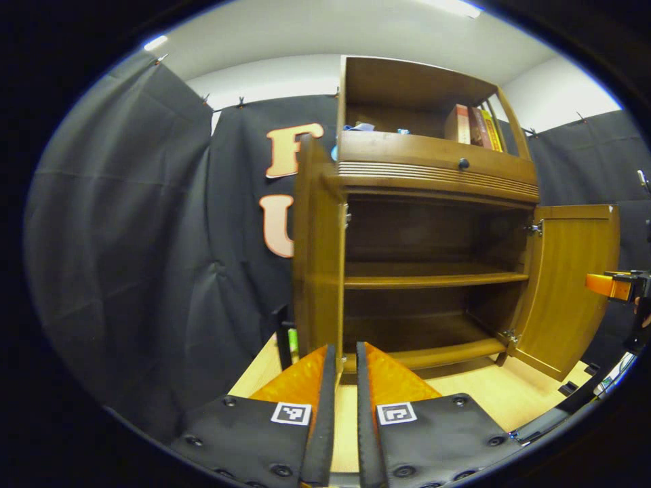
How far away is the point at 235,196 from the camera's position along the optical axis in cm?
103.9

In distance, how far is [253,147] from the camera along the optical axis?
100.4 cm

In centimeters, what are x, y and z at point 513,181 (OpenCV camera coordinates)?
(48.1, -19.0, 38.3)

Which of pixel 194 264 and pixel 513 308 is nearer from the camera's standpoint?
pixel 513 308

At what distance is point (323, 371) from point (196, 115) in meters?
1.395

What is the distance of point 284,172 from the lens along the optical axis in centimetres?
98.0

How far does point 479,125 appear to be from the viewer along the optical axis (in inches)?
19.88

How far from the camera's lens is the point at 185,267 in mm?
839

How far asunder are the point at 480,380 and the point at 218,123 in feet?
6.110

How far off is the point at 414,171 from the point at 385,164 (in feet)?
0.218

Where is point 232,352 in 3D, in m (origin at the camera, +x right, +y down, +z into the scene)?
(-0.520, 0.663, 0.973)

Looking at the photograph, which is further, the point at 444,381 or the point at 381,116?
the point at 381,116

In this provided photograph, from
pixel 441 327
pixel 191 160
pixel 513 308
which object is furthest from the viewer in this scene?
pixel 191 160

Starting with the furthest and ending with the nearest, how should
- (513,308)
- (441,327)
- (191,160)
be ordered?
(191,160), (441,327), (513,308)

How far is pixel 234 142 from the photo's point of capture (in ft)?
3.350

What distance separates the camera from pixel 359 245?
78.6 cm

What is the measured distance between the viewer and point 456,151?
1.312ft

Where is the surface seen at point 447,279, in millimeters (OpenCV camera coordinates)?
(298, 99, 463)

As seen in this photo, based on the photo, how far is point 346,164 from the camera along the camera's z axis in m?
0.441

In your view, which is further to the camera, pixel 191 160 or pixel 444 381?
pixel 191 160

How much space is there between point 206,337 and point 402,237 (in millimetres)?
1044

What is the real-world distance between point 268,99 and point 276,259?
1.097 metres

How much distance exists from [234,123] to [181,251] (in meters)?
0.870
